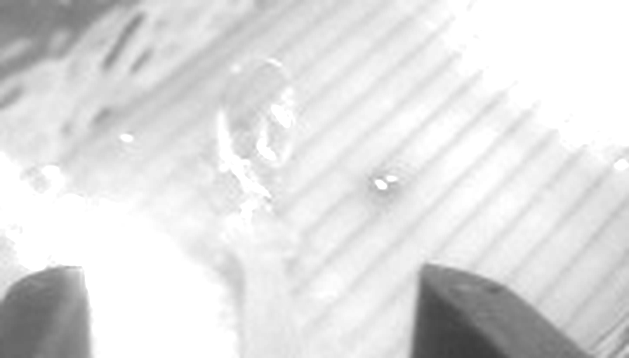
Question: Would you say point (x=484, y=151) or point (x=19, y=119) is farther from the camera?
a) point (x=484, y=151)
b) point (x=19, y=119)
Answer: a

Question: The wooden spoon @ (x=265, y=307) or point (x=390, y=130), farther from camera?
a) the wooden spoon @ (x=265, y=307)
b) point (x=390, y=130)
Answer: b

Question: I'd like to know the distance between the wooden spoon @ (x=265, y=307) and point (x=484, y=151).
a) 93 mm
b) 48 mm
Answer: a

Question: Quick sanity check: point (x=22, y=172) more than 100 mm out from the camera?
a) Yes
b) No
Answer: a

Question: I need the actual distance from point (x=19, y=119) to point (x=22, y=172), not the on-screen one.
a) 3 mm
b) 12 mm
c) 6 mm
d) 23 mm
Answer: d

